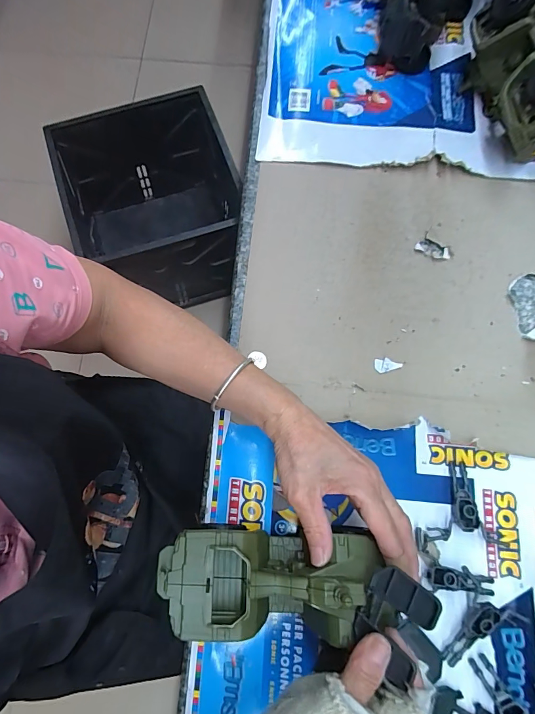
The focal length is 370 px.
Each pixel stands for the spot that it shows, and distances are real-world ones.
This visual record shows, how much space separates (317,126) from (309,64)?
4.12 inches

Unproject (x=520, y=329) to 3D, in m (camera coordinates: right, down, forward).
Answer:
(0.269, -0.023, 0.441)

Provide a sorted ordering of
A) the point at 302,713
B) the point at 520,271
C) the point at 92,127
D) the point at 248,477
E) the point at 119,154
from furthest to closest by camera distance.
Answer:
the point at 119,154, the point at 92,127, the point at 520,271, the point at 248,477, the point at 302,713

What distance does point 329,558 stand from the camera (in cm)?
27.2

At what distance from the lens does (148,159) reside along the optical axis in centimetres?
114.3

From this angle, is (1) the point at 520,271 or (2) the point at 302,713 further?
(1) the point at 520,271

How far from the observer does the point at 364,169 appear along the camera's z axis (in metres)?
0.490

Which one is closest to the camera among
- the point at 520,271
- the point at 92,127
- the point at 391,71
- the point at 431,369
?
the point at 431,369

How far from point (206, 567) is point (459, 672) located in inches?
9.68

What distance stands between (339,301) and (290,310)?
0.184 feet

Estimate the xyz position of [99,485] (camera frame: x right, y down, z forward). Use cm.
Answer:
(-15.9, 12.2, 31.8)

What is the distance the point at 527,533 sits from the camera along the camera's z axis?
14.17 inches

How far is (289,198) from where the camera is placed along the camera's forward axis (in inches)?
18.66

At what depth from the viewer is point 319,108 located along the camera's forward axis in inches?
20.28

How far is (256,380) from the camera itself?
316 millimetres

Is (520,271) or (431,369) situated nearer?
(431,369)

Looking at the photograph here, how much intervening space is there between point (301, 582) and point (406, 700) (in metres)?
0.090

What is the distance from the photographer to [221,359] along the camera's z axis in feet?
1.038

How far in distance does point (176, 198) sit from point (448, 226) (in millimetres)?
982

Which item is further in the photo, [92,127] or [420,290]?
[92,127]

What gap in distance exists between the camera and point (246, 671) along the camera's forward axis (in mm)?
295

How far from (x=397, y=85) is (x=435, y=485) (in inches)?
19.64

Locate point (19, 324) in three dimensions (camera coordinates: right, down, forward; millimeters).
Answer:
(-160, -19, 223)
